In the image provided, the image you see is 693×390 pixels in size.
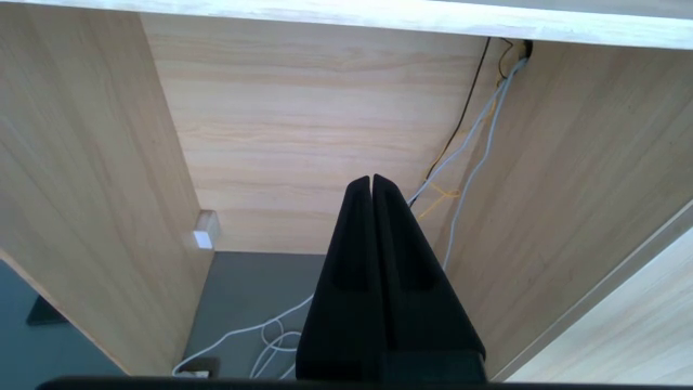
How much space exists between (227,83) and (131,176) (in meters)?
0.271

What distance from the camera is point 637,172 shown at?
0.435m

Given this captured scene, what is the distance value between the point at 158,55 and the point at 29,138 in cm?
33.7

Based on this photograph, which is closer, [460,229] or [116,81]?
[116,81]

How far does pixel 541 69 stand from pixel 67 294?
2.821 ft

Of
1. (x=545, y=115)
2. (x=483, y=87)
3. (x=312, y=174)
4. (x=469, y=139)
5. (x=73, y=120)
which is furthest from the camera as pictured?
(x=312, y=174)

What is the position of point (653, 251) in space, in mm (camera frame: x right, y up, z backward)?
(375, -55, -423)

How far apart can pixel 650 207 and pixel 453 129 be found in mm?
471

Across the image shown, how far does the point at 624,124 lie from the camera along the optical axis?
460mm

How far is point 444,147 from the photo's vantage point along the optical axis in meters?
0.882

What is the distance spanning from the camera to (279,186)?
989 mm

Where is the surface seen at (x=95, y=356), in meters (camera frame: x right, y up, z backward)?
(-0.630, -0.395, -0.947)

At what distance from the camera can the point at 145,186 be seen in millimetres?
743

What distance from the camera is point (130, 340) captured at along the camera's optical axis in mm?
727

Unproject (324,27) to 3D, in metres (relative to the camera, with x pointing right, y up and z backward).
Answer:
(-0.028, 0.343, -0.695)

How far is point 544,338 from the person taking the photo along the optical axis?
1.974 feet

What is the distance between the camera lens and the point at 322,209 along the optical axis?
1.053m

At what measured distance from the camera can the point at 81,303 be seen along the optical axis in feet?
1.904

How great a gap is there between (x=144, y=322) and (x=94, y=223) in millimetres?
279

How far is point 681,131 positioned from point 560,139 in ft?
0.632

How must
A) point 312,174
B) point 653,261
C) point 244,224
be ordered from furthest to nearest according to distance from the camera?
point 244,224, point 312,174, point 653,261

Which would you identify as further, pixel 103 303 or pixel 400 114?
pixel 400 114

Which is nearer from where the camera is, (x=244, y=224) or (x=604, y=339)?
(x=604, y=339)
